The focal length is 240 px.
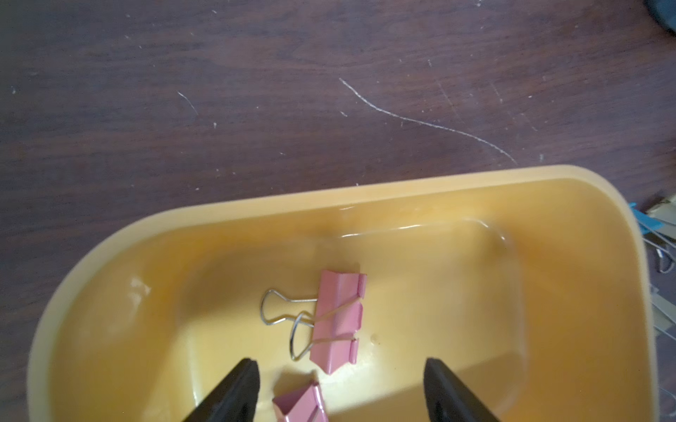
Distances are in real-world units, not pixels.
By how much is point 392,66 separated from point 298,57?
6.1 centimetres

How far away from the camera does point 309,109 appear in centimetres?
14.5

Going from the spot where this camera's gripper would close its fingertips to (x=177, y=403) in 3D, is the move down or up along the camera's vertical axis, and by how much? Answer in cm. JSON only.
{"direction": "down", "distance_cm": 3.2}

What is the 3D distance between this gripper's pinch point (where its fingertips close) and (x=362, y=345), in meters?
0.058

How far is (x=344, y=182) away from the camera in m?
0.150

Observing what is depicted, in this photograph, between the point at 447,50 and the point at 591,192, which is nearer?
the point at 591,192

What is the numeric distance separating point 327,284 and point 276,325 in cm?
3.7

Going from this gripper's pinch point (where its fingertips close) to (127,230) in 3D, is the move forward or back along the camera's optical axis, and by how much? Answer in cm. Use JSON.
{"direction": "back", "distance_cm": 2.4}

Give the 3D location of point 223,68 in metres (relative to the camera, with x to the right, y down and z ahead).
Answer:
(-0.066, -0.086, 0.135)

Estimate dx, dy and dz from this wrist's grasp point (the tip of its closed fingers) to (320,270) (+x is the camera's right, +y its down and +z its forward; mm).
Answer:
(-11, -27, 48)

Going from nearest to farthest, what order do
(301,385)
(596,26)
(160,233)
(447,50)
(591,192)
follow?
(160,233) → (591,192) → (301,385) → (447,50) → (596,26)

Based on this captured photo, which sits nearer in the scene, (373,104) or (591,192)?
(591,192)

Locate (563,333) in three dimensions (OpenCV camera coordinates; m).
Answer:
(0.143, 0.062, 0.150)

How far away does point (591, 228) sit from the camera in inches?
4.82

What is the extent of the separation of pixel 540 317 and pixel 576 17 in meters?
0.218

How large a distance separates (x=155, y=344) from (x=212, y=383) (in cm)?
3.9

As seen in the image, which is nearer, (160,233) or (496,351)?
(160,233)

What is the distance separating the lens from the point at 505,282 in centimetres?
17.0

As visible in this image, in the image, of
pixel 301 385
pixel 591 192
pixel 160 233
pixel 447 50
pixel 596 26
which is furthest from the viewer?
pixel 596 26

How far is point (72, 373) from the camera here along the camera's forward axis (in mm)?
72

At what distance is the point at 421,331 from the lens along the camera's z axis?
0.157 m

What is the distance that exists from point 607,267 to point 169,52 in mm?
258

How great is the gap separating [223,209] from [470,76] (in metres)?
0.185

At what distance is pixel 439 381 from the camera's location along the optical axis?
7.8cm

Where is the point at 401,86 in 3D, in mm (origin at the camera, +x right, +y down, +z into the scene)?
(42, -89, 157)

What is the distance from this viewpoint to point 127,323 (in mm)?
92

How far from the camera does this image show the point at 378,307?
0.495 ft
